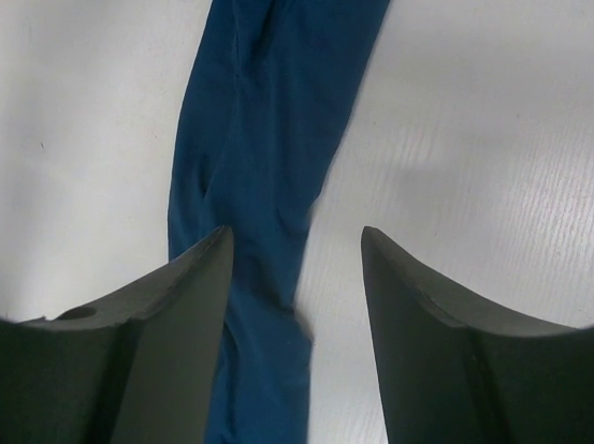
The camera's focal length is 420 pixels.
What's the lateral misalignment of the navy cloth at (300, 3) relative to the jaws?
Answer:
0.003 m right
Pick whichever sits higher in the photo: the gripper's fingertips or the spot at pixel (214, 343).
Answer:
the gripper's fingertips
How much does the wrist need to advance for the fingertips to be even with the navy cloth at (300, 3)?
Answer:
0.214 m
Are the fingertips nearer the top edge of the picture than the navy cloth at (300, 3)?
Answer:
no
